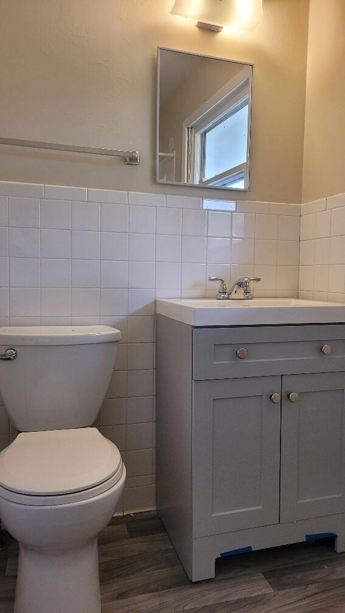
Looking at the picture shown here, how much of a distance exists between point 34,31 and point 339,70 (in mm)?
1233

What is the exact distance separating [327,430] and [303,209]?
1041mm

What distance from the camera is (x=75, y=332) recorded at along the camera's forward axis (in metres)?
1.52

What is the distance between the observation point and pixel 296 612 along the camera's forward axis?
50.9 inches

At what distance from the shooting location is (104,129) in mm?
1736

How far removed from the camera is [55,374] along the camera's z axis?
146cm

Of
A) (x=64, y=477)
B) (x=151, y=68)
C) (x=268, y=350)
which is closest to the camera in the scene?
(x=64, y=477)

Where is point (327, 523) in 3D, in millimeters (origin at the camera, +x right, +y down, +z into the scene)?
(561, 784, 1549)

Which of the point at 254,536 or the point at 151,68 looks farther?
the point at 151,68

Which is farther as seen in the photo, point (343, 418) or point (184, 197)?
point (184, 197)

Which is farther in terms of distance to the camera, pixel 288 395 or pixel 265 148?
pixel 265 148

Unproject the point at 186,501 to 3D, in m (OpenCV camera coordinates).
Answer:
(0.05, 0.65, 1.44)

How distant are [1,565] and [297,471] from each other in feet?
3.49

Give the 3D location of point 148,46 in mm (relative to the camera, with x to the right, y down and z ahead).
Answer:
(-100, -1070, 1763)

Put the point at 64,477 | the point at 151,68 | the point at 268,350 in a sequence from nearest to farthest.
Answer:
the point at 64,477, the point at 268,350, the point at 151,68

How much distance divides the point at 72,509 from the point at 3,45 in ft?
5.31

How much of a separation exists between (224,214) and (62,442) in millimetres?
1174

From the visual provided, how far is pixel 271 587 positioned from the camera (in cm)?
140

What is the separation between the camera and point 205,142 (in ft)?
6.15

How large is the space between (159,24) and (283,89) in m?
0.63

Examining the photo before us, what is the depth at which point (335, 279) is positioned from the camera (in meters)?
1.83

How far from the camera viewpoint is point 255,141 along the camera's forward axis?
6.42 ft

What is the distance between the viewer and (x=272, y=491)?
57.8 inches
